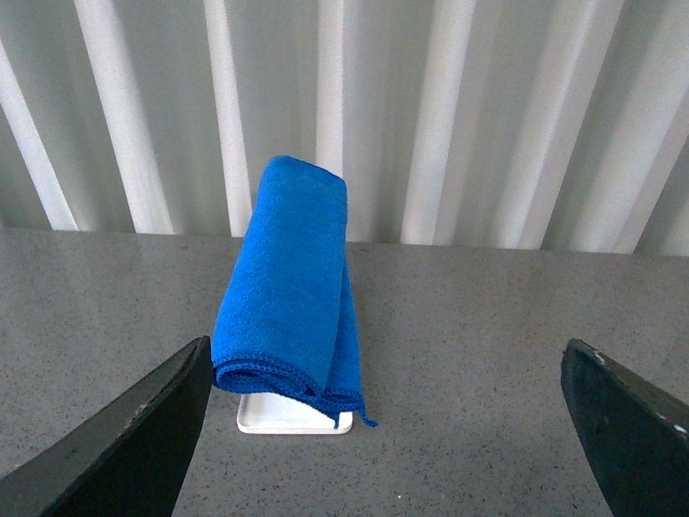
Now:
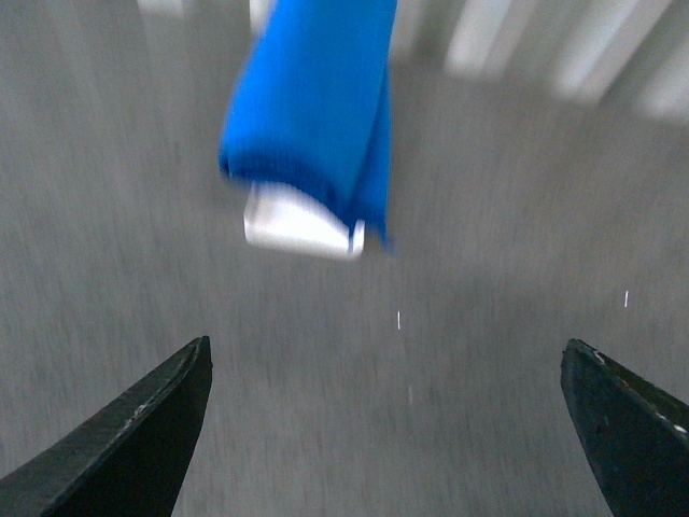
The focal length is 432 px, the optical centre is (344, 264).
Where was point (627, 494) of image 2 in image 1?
on the gripper
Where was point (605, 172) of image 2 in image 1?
[563, 309]
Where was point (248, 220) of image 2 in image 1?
[240, 420]
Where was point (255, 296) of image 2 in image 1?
[253, 499]
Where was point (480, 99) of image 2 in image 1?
[436, 267]
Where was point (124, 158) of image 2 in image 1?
[122, 381]
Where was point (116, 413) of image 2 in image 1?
on the gripper
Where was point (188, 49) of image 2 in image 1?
[178, 272]
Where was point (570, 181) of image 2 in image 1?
[533, 323]
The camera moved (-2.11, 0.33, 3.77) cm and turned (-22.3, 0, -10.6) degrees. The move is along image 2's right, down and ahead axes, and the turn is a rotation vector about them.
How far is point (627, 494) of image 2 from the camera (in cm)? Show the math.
In image 1: it moves with the camera, so can't triangulate
Depth ≈ 8.1 cm
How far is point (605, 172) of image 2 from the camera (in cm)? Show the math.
In image 1: (563, 309)
Lens distortion: small
Without the rotation = (563, 309) rotated by (22.3, 0, 10.6) degrees = (570, 180)
Parallax in x = 570 − 605 = -35 px
Pixels from centre = 570 − 344 = 226 px
Depth = (focal length × move right − pixels from centre × move ahead) / parallax = (432 × (-2.11) − 226 × 3.77) / (-35) = (-911.52 − 852.02) / (-35) = -1763.54 / (-35) = 50.4 cm
